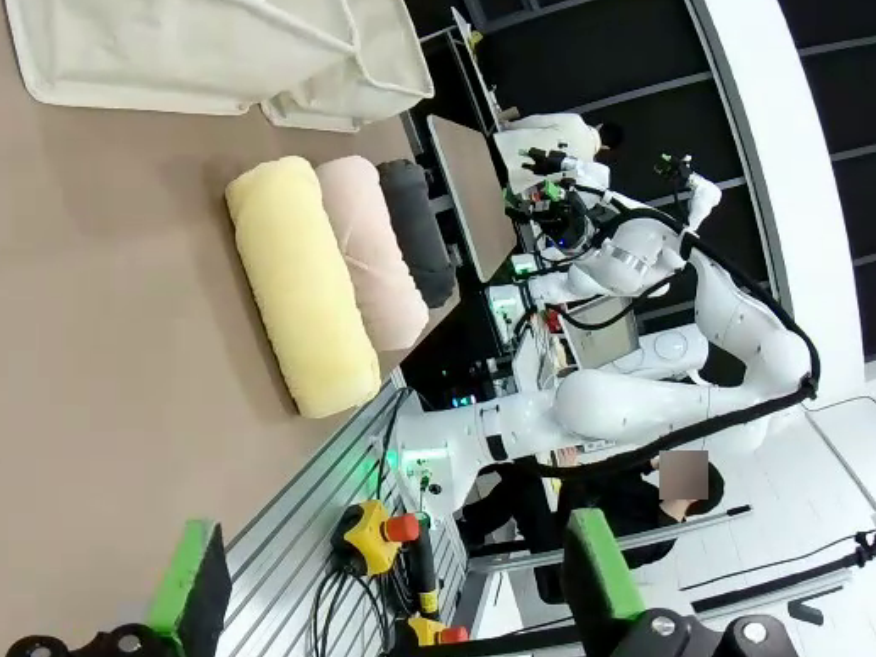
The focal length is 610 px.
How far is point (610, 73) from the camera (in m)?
4.12
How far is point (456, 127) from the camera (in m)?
2.16
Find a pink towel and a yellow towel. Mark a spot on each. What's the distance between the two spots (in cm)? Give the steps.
Pink towel: at (393, 309), depth ≈ 66.0 cm
Yellow towel: at (295, 266), depth ≈ 47.5 cm
Offset in the image plane ≈ 8.1 cm
Depth offset = 66.0 - 47.5 = 18.5 cm
Straight-line distance = sqrt(offset in the image plane^2 + depth offset^2) = sqrt(8.1^2 + 18.5^2) = 20.2 cm
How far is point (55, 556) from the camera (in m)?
0.27
